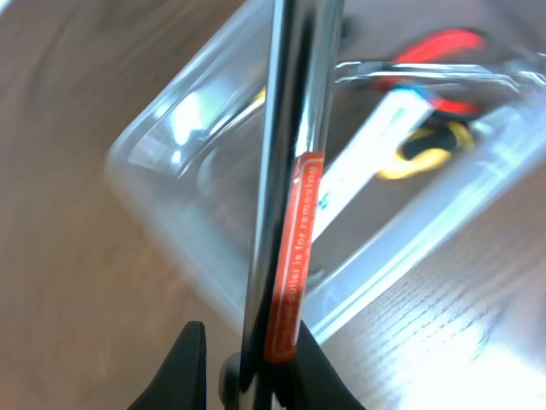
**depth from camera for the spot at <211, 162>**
roughly 0.337 m

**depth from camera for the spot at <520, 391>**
roughly 0.298 m

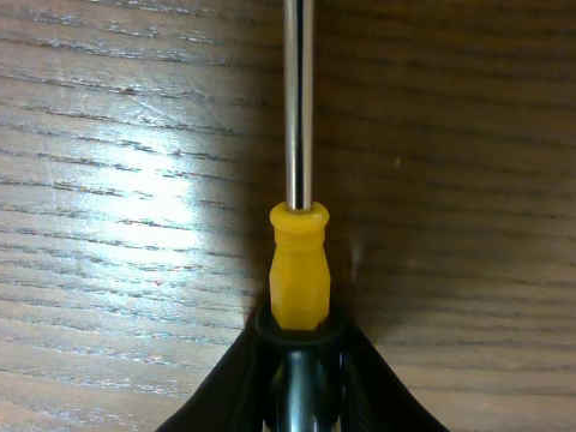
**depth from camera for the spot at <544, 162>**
roughly 0.072 m

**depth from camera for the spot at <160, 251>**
roughly 0.085 m

